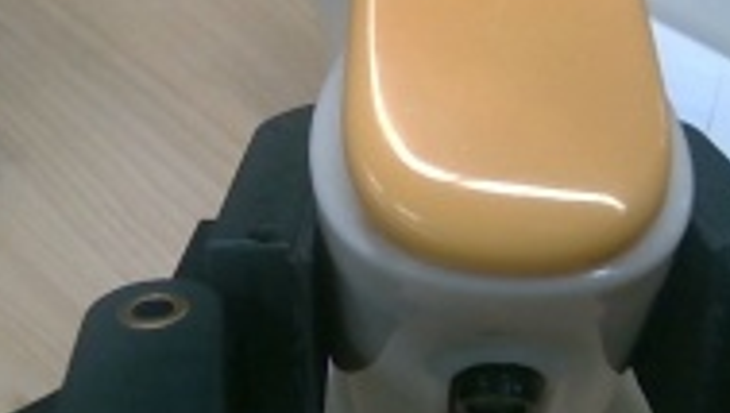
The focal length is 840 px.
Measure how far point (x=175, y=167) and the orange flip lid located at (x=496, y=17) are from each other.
30.8 cm
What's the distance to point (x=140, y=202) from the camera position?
36.0 cm
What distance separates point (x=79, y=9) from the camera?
44.3 cm
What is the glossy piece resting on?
The glossy orange piece is on top of a pale grey-white body.
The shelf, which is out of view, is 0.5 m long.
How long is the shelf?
0.5 m
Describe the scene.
A glossy orange piece with rounded corners sits on a pale grey-white body, seen close up. Dark parts stand on both sides of it, and the one on the left has a small hole with a brassy ring. A light wood-grain surface is visible behind them.
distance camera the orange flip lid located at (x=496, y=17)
7.6 cm
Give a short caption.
Close-up of a shiny orange-topped object
